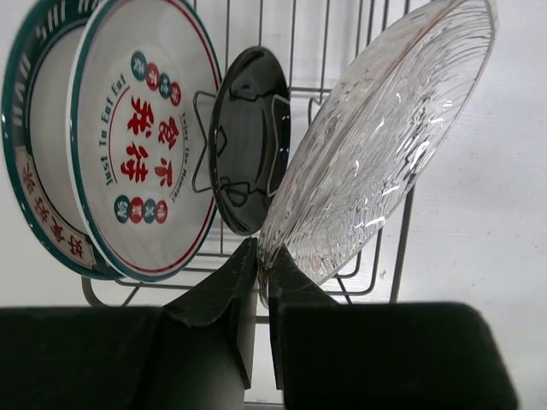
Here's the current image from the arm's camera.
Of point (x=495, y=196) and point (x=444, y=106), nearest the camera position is point (x=444, y=106).
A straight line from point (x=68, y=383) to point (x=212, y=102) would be three hundred six millimetres long.
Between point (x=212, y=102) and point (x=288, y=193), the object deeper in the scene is point (x=212, y=102).
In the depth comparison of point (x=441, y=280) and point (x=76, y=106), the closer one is point (x=76, y=106).
